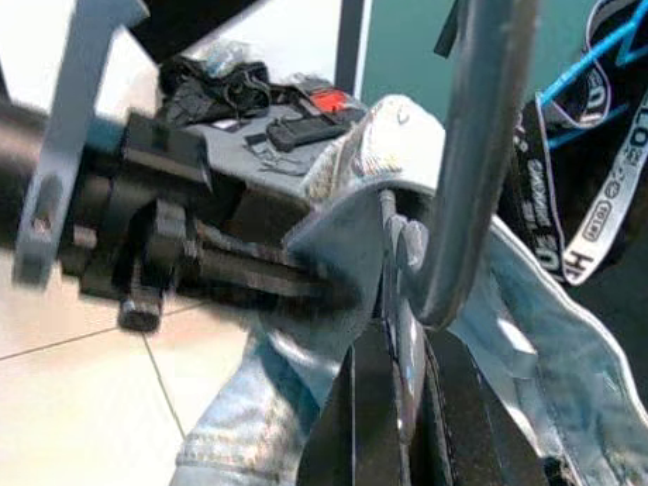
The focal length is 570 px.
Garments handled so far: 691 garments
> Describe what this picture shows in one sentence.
A close-up view shows light blue denim fabric at dark gripper jaws, with black mechanical parts on the left, a curved grey bar in front, black straps with white lettering on the right, and a pale tiled floor below.
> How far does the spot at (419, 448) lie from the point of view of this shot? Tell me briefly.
Maybe 7.2cm.
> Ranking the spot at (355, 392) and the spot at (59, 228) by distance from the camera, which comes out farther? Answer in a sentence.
The spot at (59, 228) is the more distant one.
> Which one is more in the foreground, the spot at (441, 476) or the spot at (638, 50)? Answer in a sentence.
It looks like the spot at (441, 476) is nearer.
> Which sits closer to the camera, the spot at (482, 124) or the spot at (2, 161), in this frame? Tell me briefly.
Should be the spot at (482, 124).
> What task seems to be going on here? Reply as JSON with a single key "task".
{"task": "handling a light blue denim garment with a gripper"}
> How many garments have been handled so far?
So far, 691 garments have been handled.
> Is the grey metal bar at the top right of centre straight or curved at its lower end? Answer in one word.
Curved
